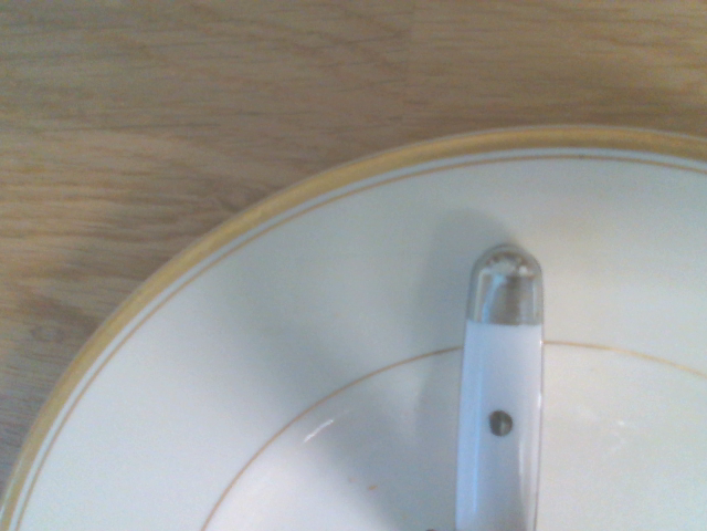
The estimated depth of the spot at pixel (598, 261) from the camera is 14 centimetres.
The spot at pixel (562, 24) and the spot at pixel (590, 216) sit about 5 centimetres from each other.
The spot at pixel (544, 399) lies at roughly 14 centimetres from the camera.
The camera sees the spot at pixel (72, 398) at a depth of 15 centimetres.
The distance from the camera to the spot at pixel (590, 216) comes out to 13 centimetres.
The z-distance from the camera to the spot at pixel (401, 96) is 16 centimetres.
